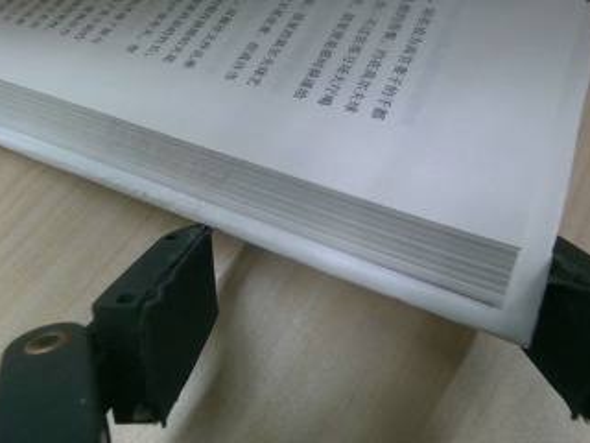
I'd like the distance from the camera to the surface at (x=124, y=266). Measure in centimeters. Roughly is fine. approximately 12 cm
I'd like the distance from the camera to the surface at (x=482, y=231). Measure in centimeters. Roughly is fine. approximately 7 cm
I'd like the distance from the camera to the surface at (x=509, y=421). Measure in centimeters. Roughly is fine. approximately 10 cm
